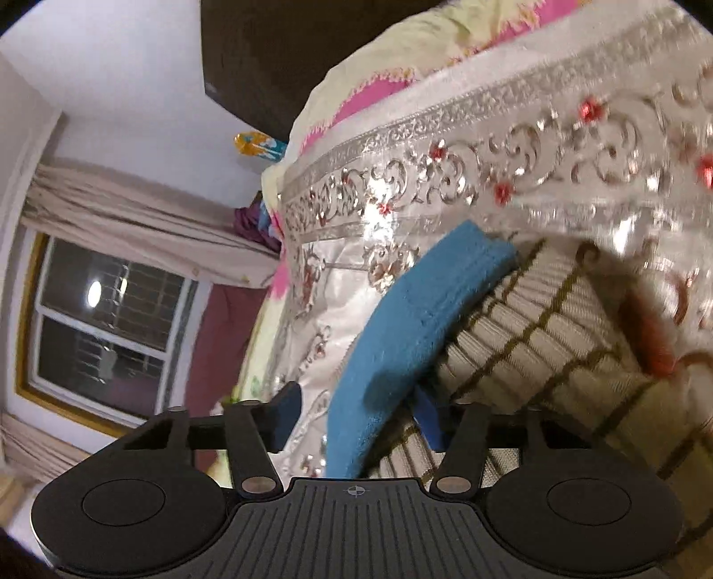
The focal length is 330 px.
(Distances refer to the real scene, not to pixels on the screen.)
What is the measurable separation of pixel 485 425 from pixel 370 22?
0.65 meters

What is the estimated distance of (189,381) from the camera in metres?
1.95

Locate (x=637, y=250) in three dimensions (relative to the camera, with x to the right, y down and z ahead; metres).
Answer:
(0.149, -0.030, 0.129)

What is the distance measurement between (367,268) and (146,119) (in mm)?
1869

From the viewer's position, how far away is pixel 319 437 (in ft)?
1.43

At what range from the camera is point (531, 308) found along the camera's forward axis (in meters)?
0.12

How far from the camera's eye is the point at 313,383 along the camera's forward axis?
0.51m

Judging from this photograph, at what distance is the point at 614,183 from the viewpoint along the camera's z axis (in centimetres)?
14.4

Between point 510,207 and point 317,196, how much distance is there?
37.0 centimetres

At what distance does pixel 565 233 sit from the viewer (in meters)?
0.18

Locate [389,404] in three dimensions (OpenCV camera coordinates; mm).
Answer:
(14, 43, 145)

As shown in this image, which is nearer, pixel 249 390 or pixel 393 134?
pixel 393 134

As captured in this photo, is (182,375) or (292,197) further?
(182,375)

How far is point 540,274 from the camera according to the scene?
0.13m

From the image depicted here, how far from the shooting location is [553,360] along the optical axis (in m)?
0.10

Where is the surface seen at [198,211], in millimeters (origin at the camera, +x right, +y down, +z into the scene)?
(-1004, -602, 1847)

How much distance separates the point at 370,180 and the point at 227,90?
903mm

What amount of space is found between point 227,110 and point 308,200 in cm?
82.7

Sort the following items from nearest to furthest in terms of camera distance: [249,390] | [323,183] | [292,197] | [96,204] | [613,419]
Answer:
[613,419]
[323,183]
[292,197]
[249,390]
[96,204]

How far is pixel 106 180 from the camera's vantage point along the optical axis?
1598mm

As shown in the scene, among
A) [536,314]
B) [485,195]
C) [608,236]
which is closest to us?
[536,314]

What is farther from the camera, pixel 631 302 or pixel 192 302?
pixel 192 302

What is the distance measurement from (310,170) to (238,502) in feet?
1.78
